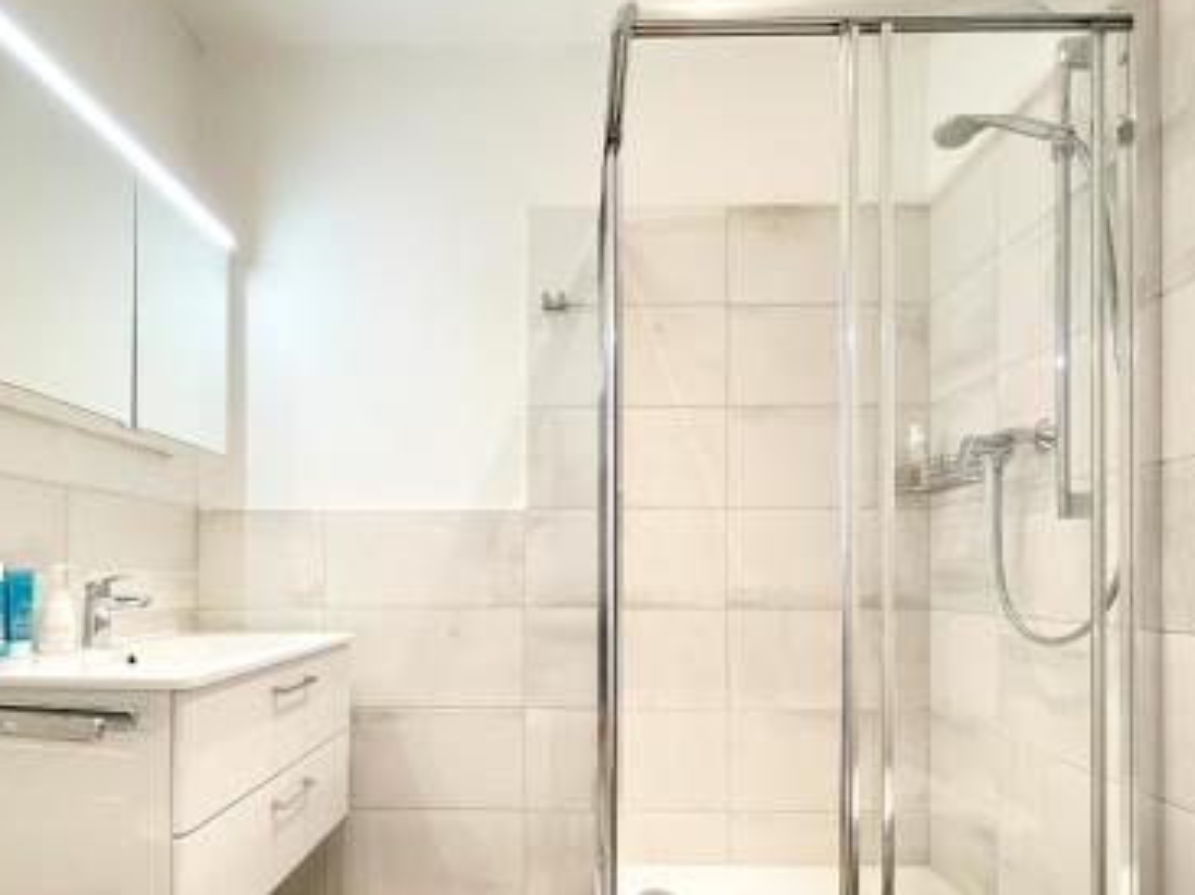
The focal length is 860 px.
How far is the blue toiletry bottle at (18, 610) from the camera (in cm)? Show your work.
Endpoints: (19, 566), (19, 656)
Physical span ≈ 16.4 cm
Span in the image = 656 - 566 = 90 px
Distance = focal length · physical span / span in the image = 860 · 16.4 / 90 = 156.7 cm
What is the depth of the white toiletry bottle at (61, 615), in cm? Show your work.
Endpoints: (58, 563), (58, 653)
Physical span ≈ 17.0 cm
Span in the image = 653 - 563 = 90 px
Distance = focal length · physical span / span in the image = 860 · 17.0 / 90 = 162.4 cm
